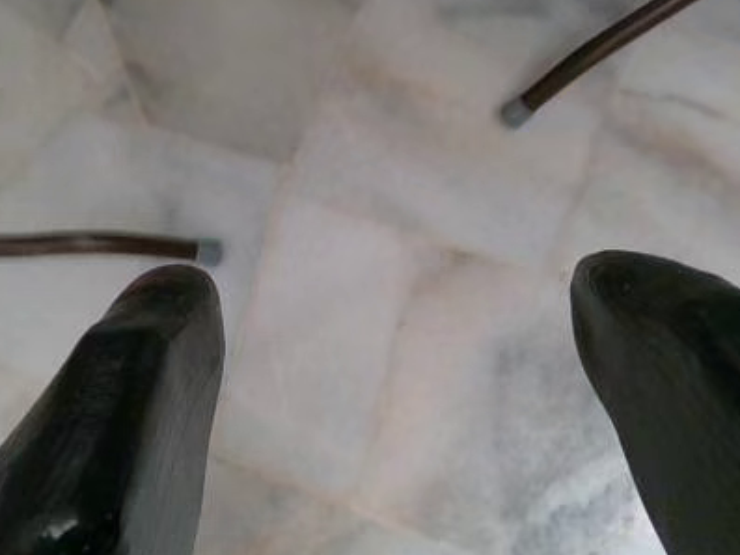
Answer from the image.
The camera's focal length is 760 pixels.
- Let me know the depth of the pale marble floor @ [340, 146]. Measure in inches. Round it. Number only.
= 30
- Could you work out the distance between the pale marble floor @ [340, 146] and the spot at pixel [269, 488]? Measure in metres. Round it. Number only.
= 0.34
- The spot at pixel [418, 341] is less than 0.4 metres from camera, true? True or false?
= false
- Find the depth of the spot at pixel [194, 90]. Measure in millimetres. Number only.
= 808
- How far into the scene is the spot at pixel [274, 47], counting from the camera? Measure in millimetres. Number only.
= 810
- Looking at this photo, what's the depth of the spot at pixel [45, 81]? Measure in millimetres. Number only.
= 830
